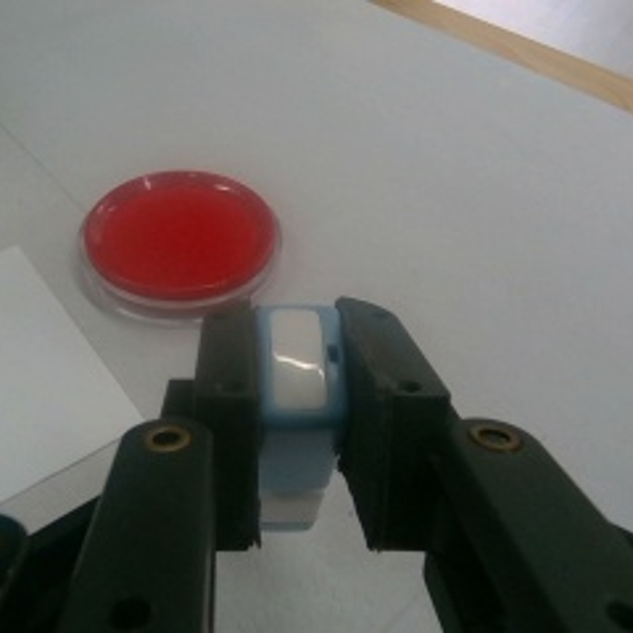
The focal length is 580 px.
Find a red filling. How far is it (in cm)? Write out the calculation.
Pixel: (178, 241)
Edges: (83, 236), (275, 236)
Span in pixels = 275 - 83 = 192 px
Real span: about 7.5 cm
Depth = focal length * real span / span in pixels = 580 * 7.5 / 192 = 22.7 cm
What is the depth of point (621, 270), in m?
0.24
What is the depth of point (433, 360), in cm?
20.7
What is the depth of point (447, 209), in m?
0.27
